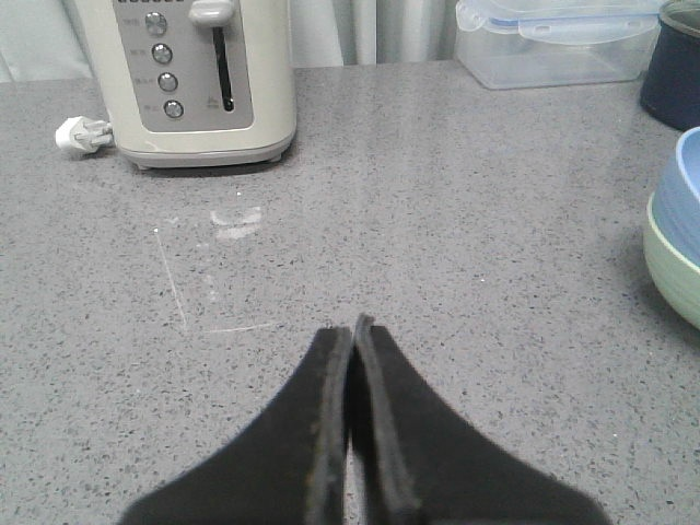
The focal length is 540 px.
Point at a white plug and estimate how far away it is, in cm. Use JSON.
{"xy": [81, 136], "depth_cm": 45.5}
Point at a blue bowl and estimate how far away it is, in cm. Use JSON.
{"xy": [676, 199], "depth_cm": 28.1}
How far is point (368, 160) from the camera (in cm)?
47.2
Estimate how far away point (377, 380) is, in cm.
9.3
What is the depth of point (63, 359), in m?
0.295
